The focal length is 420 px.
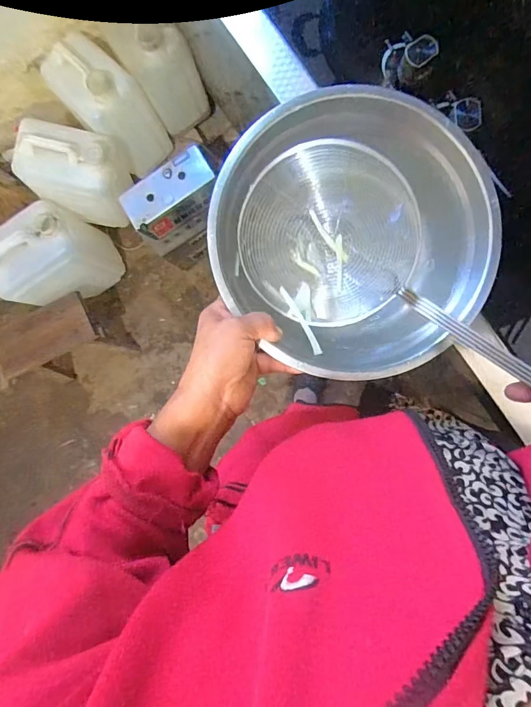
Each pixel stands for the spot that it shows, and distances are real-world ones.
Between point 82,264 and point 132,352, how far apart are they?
335 millimetres

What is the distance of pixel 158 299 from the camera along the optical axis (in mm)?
1428

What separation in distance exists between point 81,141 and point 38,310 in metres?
0.458

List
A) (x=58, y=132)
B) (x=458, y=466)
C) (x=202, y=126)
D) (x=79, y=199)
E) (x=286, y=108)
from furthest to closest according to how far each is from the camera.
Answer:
(x=202, y=126)
(x=79, y=199)
(x=58, y=132)
(x=286, y=108)
(x=458, y=466)

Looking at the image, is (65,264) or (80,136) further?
(65,264)

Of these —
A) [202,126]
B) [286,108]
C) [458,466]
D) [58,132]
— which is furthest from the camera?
[202,126]

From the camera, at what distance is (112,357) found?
1.377m

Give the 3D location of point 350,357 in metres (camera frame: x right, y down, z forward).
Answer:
(0.082, 0.004, 0.403)

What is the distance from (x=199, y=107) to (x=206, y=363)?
3.802 ft

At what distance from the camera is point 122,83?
1.039m

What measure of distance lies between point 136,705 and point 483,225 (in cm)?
41.3

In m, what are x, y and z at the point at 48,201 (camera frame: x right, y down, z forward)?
(-0.597, -0.418, 1.146)

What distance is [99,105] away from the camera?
3.346 ft

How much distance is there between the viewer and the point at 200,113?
1.233 meters

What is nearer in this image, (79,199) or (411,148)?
(411,148)

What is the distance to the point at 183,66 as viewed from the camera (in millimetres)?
1068

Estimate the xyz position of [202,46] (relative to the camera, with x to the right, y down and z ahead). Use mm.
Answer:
(-171, -841, 1143)

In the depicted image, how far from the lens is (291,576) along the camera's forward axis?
191 millimetres

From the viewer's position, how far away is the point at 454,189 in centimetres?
38.4

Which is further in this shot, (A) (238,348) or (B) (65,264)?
(B) (65,264)

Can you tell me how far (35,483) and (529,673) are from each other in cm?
174.8

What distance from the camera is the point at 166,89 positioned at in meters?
1.097

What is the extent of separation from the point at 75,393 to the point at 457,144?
4.489ft
